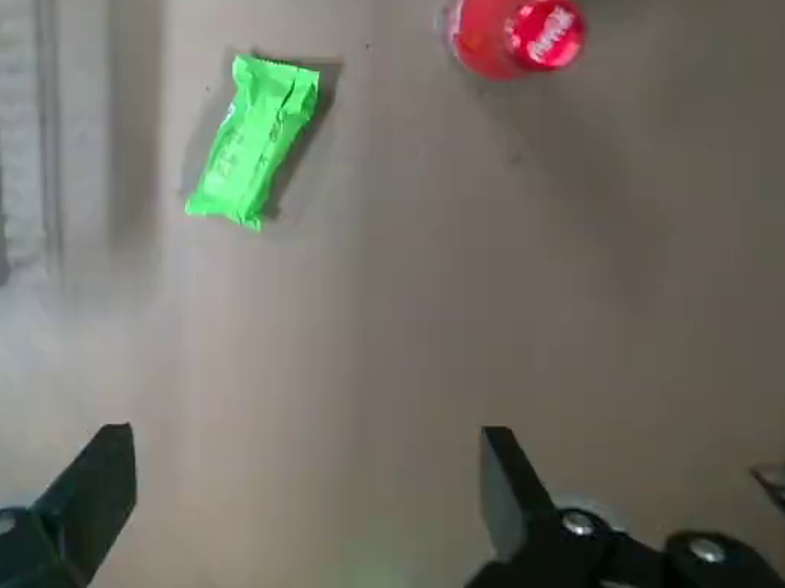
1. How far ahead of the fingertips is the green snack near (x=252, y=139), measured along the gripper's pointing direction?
24.7 cm
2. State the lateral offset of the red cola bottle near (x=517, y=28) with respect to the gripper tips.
7.4 cm right
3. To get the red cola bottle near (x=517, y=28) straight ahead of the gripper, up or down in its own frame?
up
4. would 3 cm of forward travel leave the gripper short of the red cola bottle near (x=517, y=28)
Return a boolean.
true
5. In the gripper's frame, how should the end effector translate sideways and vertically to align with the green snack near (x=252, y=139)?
5.3 cm left, 8.4 cm up
